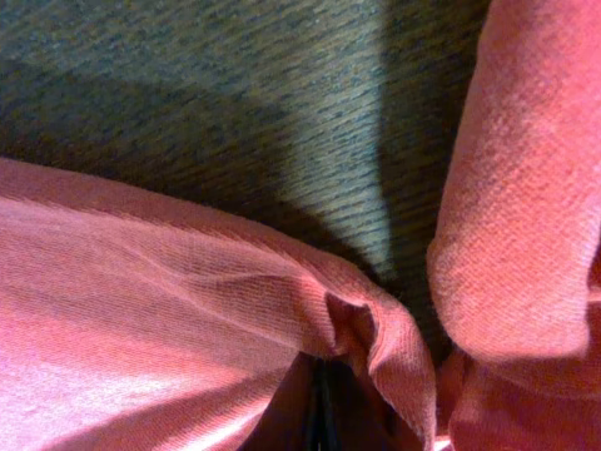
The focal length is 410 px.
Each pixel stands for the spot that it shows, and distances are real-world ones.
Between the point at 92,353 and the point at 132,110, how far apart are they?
2.46 inches

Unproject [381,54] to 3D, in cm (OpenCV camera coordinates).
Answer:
(1.3, -2.8, 6.6)

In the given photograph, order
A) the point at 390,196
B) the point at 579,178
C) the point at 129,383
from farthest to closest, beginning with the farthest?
the point at 129,383, the point at 390,196, the point at 579,178

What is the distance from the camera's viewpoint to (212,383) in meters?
0.10

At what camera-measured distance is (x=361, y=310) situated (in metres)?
0.09

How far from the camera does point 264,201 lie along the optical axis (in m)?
0.08

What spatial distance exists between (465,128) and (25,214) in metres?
0.08

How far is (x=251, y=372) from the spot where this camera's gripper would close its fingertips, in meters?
0.02

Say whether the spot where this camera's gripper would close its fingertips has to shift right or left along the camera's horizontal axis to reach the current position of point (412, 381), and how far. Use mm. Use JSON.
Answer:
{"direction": "right", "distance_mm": 20}

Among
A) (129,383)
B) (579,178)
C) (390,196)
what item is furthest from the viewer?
(129,383)

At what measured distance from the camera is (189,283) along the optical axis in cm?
8.8

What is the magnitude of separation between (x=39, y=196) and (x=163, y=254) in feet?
0.08

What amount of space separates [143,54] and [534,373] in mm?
94

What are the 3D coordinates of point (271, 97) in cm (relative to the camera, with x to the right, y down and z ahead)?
(-0.5, -2.2, 7.1)

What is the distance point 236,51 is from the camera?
0.224 feet

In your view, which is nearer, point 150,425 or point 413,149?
point 413,149

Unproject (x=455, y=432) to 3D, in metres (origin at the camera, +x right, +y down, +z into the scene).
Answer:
(0.035, 0.046, 0.089)

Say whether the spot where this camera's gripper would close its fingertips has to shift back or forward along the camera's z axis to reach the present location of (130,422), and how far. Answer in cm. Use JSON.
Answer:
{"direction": "forward", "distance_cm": 1.8}

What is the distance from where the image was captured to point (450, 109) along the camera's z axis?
6.9 centimetres

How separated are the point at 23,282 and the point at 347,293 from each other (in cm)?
7.5

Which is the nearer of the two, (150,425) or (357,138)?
(357,138)

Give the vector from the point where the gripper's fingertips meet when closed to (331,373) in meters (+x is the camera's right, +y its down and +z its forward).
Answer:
(0.002, -0.006, -0.016)

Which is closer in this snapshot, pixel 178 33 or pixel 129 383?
pixel 178 33

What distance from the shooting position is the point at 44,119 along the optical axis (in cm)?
7.8

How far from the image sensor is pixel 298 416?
0.06 meters

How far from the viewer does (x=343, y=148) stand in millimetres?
73

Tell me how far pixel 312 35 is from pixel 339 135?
17mm
